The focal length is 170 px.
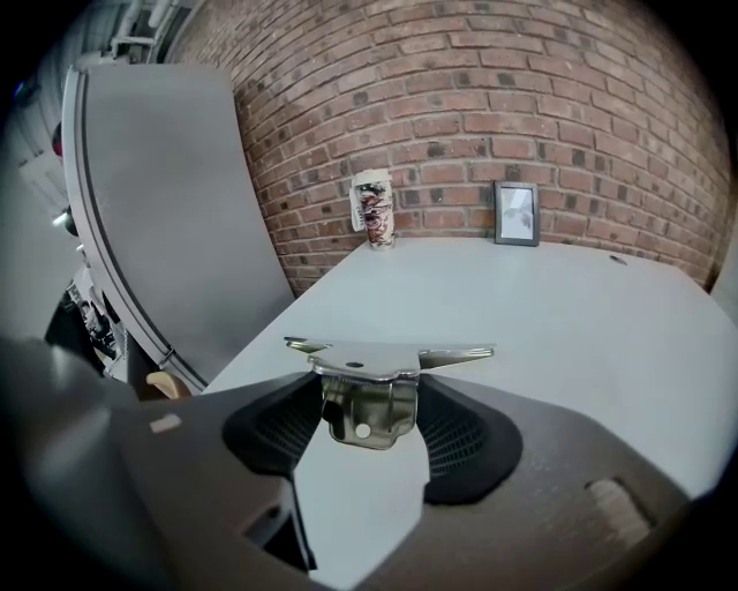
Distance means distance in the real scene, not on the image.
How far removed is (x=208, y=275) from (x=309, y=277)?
0.39 metres

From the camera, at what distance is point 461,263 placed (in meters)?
0.30

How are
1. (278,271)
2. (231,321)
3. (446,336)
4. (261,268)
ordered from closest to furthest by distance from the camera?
(446,336) < (231,321) < (261,268) < (278,271)

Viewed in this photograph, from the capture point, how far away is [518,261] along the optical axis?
0.884 ft

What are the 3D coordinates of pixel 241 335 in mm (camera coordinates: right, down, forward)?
(-425, 150, 504)

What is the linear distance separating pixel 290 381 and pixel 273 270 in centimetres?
64.8

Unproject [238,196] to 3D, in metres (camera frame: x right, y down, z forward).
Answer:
(-0.418, -0.302, 0.446)

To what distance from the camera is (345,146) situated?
0.39 meters

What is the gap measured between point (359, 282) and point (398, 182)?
0.30 metres

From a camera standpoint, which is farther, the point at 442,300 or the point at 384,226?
the point at 384,226

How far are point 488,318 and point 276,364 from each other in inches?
9.85

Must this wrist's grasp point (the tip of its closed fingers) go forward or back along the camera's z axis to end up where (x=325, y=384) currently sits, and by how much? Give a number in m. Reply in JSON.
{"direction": "back", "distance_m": 0.021}

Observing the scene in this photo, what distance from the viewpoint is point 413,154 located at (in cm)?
35.1

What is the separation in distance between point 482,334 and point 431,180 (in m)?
0.38

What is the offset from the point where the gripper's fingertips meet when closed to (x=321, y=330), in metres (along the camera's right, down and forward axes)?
(-0.053, -0.002, 0.108)

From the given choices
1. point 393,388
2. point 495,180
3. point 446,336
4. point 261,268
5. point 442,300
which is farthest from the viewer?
point 261,268

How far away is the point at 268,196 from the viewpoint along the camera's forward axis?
57.0 cm

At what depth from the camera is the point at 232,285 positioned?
1.543 feet

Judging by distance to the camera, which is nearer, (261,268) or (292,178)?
(292,178)

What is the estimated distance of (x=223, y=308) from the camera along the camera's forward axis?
0.44m

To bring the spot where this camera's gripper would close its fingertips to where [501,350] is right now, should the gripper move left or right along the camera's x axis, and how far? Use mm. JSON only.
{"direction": "right", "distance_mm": 136}

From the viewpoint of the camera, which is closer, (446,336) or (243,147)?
(446,336)

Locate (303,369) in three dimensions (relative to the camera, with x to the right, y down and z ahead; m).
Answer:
(-0.065, 0.080, 0.162)

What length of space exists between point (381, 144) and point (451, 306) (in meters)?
0.42

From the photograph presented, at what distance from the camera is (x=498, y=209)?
0.32 meters

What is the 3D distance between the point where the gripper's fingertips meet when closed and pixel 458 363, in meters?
0.09

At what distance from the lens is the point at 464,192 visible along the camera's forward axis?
1.176 ft
